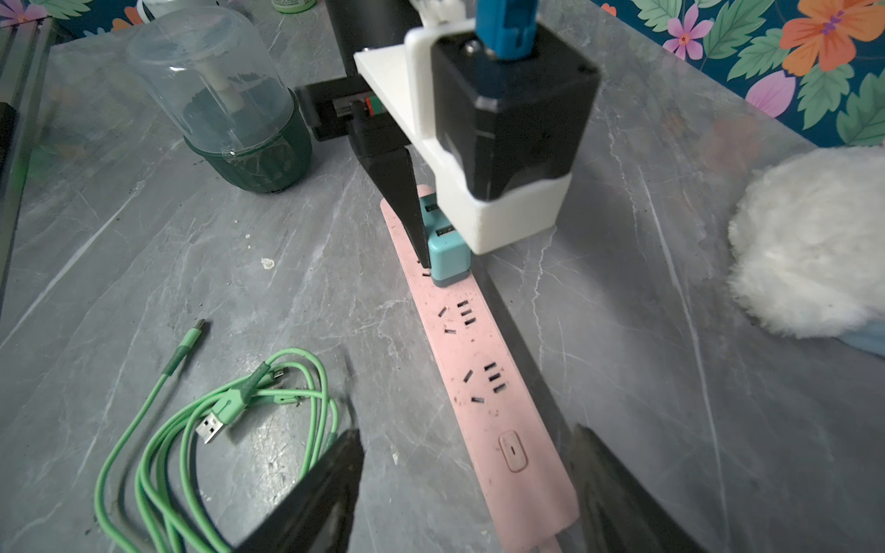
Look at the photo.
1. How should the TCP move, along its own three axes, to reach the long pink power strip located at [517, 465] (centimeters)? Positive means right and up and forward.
+3.1, -6.9, +3.9
